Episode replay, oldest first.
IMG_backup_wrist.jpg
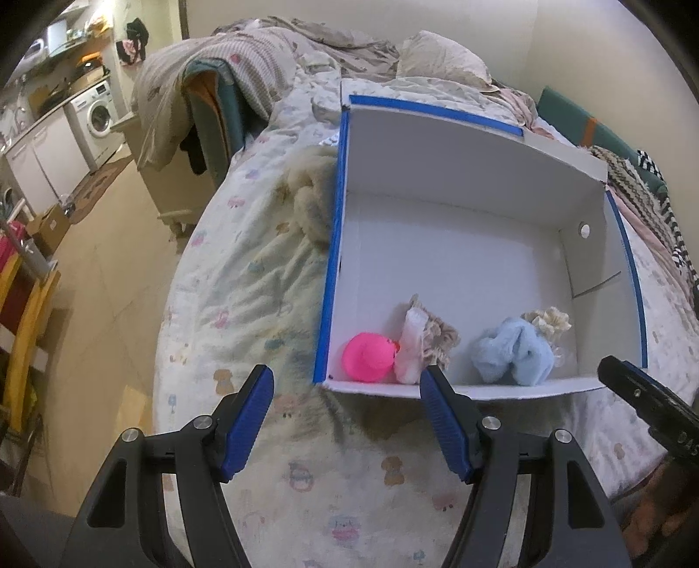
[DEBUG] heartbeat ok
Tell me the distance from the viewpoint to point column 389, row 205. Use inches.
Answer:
12.0 inches
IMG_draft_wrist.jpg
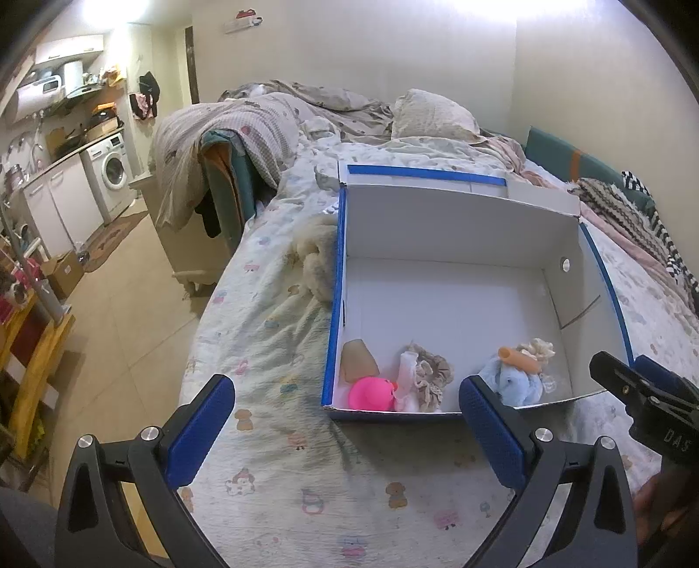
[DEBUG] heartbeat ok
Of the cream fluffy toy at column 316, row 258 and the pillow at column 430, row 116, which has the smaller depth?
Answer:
the cream fluffy toy
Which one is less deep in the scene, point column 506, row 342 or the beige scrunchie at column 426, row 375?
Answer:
the beige scrunchie at column 426, row 375
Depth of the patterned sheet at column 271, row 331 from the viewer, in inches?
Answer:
13.2 inches
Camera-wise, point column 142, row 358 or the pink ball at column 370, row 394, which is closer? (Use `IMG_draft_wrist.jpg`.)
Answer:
the pink ball at column 370, row 394
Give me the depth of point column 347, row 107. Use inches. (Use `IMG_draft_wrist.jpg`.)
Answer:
48.0 inches
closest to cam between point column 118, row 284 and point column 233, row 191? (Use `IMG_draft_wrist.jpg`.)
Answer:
point column 233, row 191
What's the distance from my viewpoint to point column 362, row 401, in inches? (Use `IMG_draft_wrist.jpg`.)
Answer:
9.8 inches
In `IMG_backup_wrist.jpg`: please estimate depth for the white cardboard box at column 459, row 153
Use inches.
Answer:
9.0 inches
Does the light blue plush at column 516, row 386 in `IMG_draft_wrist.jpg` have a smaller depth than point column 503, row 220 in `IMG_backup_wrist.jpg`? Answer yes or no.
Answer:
yes
